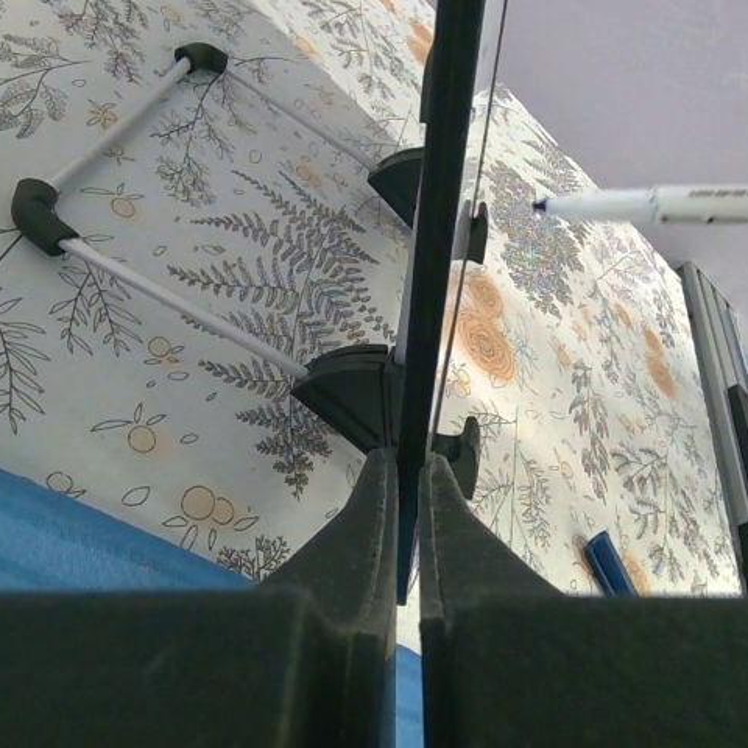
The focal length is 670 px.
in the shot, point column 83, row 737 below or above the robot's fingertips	Below.
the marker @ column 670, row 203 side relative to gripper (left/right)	Right.
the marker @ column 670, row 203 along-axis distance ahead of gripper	8 cm.
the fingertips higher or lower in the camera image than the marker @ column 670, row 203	Lower.
